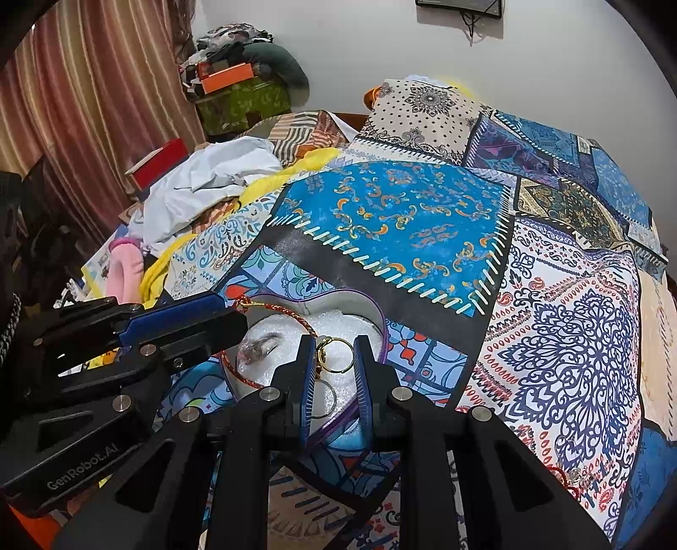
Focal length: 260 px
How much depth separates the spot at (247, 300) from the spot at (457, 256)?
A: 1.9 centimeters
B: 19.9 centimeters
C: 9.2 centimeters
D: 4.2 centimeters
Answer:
D
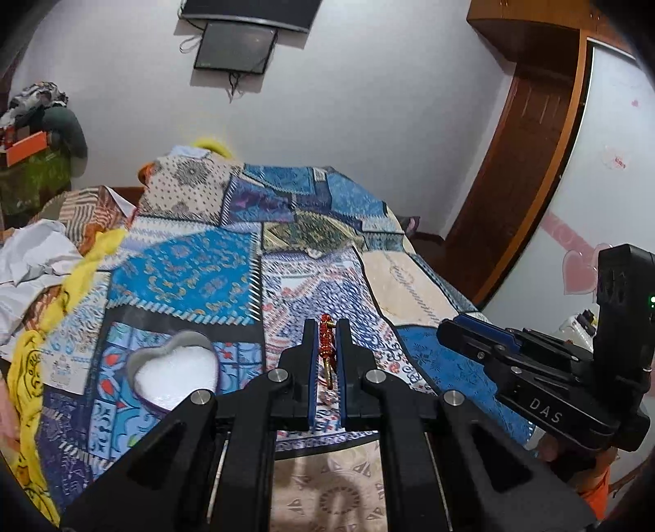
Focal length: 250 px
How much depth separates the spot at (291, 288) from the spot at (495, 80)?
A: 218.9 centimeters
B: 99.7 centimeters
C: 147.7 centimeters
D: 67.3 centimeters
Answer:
B
